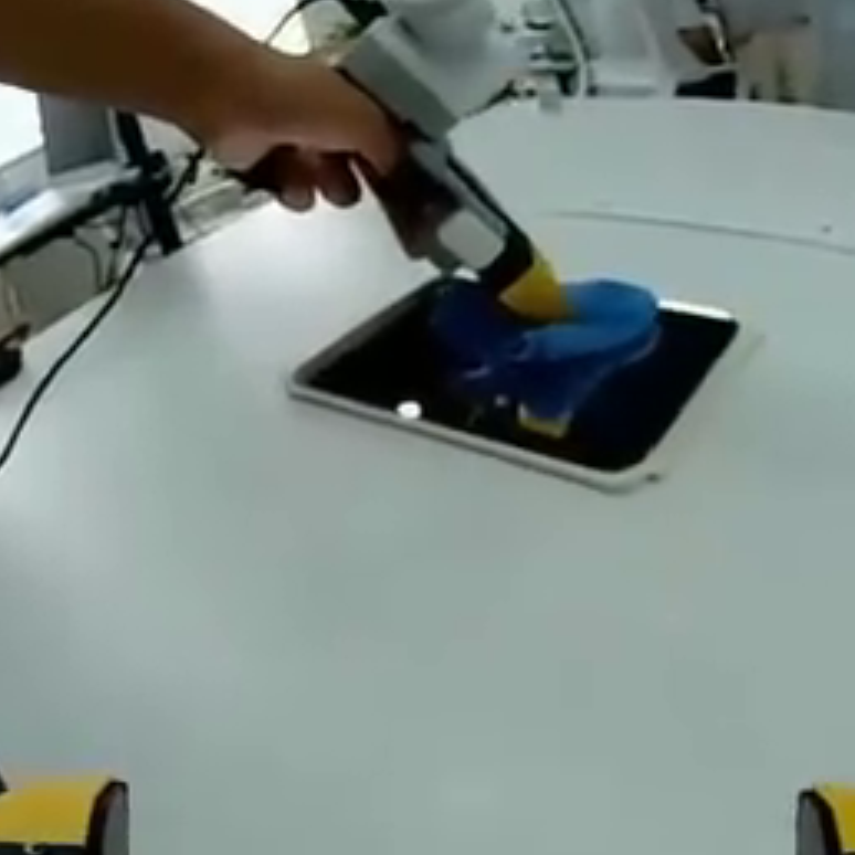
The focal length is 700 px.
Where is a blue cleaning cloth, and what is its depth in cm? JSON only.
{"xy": [515, 362], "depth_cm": 34.6}
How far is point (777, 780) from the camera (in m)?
0.17
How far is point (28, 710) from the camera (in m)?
0.26
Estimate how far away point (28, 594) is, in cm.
32.0
